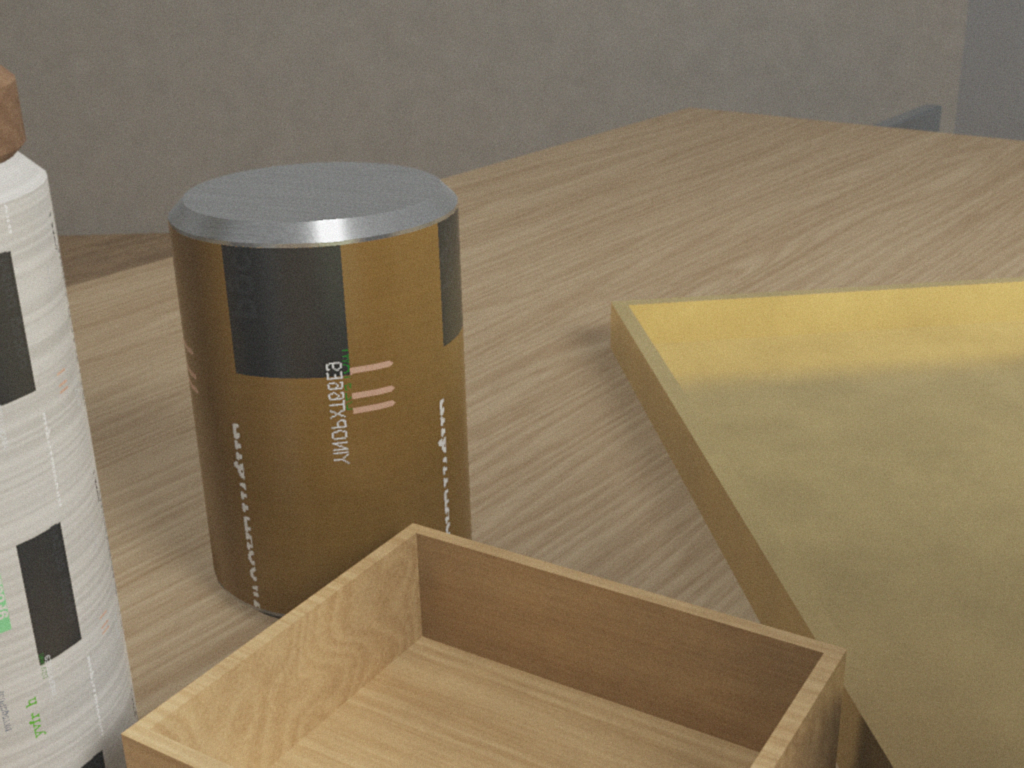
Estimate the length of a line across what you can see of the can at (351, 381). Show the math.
True span ≈ 7.1 cm
Opposite edges: (192, 403), (464, 367)
Span in pixels = √((464 − 192)² + (403 − 367)²) = 274 px
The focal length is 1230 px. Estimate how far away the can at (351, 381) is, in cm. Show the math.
Distance from the camera = focal length × true span / span in pixels = 1230 × 7.1 / 274 = 31.9 cm
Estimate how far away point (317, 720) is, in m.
0.284
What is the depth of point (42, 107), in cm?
314.7
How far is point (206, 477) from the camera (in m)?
0.327
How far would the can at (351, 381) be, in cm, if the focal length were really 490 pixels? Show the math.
Distance from the camera = focal length × true span / span in pixels = 490 × 7.1 / 274 = 12.7 cm
